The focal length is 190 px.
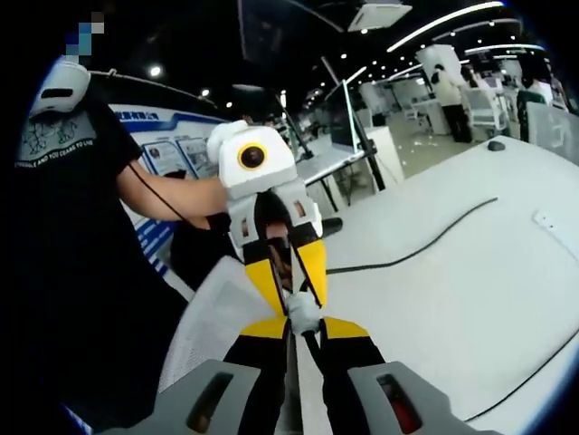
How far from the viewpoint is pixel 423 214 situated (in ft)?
1.33

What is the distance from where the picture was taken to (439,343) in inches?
6.71

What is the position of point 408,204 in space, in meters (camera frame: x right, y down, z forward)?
(0.309, -0.059, 0.474)

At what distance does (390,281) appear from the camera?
1.024 feet

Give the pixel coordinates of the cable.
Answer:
(309, 344)

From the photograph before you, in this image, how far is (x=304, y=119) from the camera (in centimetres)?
400.5

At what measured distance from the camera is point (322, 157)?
76.9cm

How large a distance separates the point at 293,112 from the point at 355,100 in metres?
1.72

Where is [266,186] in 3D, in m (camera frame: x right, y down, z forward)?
(-0.033, -0.039, 0.189)

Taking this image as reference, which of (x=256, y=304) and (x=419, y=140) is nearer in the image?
(x=256, y=304)

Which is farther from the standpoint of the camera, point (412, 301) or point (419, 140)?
point (419, 140)

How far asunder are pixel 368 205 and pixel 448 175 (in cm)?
31.0

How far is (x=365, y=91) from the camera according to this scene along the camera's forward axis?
3.93 metres

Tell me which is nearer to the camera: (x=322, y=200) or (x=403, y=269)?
(x=403, y=269)

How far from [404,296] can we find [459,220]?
0.23 metres

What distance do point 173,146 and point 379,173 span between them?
7.377 feet

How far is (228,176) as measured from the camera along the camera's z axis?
16.8 cm

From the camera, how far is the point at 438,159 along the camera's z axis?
207.2 cm
